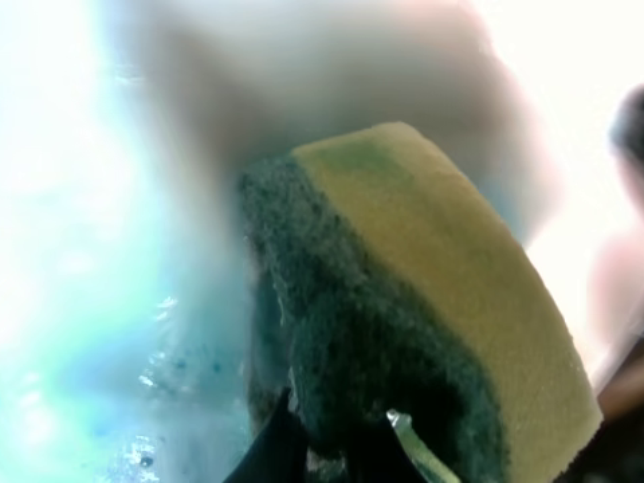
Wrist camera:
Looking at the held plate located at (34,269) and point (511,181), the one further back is point (511,181).
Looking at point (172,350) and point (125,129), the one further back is point (172,350).
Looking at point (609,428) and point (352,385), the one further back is point (609,428).
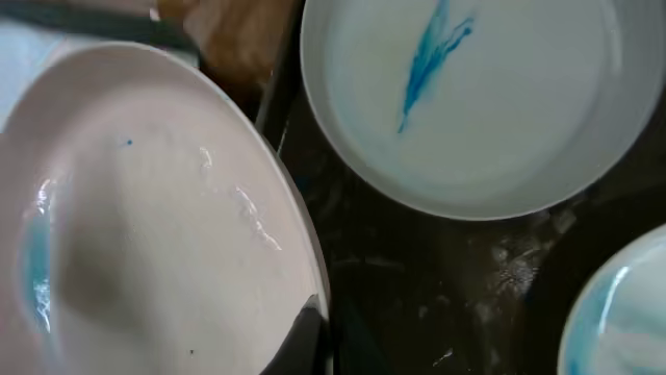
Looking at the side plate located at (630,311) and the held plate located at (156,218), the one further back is the side plate.
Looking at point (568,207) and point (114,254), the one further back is point (568,207).
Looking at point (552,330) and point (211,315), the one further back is point (552,330).
